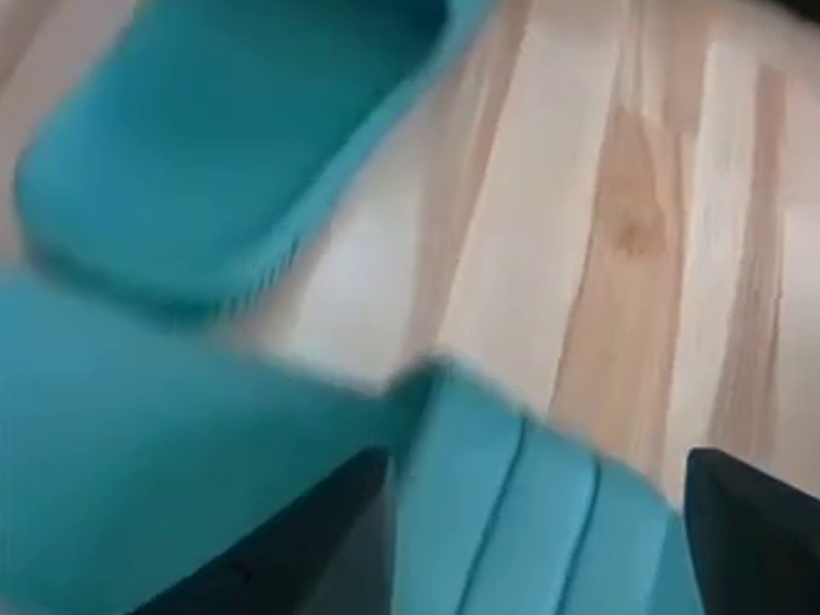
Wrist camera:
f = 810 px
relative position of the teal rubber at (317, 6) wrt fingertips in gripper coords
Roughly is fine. The fingertips will meet the teal rubber at (317, 6) after a gripper-frame move of 3 inches left, 3 inches up and 9 inches forward.
